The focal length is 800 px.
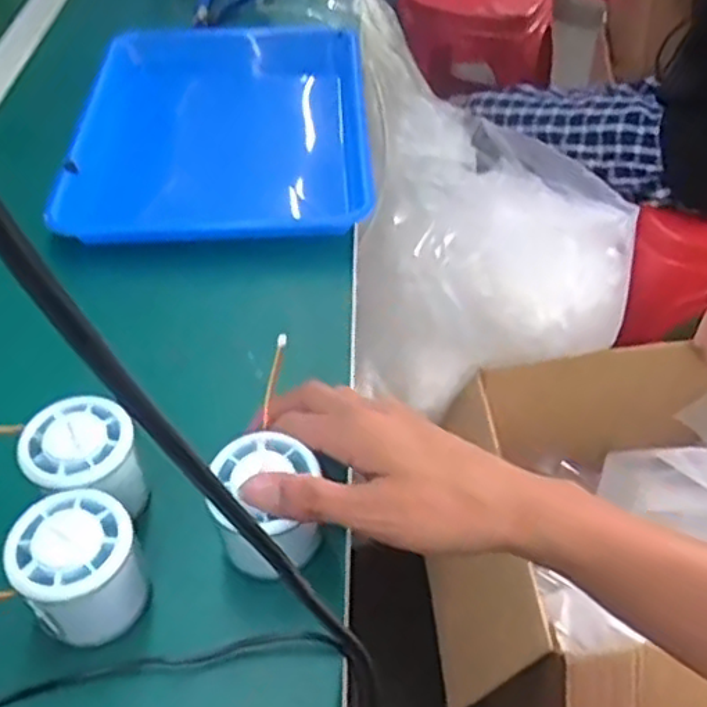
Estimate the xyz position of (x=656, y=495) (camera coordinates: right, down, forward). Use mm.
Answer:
(358, 168, 937)

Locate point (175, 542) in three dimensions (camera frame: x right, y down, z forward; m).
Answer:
(-0.098, 0.104, 0.441)

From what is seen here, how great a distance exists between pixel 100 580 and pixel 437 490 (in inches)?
6.31

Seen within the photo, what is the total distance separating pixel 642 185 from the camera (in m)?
1.066

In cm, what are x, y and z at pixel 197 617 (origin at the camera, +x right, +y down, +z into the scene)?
(-8.0, 13.5, 41.1)

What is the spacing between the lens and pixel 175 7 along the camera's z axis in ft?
3.172

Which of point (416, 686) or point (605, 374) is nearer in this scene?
point (605, 374)

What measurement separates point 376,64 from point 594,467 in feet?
1.927

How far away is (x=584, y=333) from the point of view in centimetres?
89.5

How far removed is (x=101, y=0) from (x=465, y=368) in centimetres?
58.7

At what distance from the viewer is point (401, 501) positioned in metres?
0.367

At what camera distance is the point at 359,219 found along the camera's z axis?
62.7 centimetres

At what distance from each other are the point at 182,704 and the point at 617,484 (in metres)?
0.740

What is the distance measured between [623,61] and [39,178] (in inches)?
50.33

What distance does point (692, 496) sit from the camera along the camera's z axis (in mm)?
905

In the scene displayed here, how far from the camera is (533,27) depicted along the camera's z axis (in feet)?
5.521

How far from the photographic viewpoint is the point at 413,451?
0.383m

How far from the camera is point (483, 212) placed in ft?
2.931

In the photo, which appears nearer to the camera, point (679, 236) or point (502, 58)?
point (679, 236)

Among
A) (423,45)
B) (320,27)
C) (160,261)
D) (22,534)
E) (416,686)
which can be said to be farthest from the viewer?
(423,45)

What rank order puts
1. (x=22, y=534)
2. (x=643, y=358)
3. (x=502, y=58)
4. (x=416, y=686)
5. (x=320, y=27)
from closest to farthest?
(x=22, y=534), (x=320, y=27), (x=643, y=358), (x=416, y=686), (x=502, y=58)

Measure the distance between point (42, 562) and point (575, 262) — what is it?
659 millimetres

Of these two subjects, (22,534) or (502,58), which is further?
(502,58)
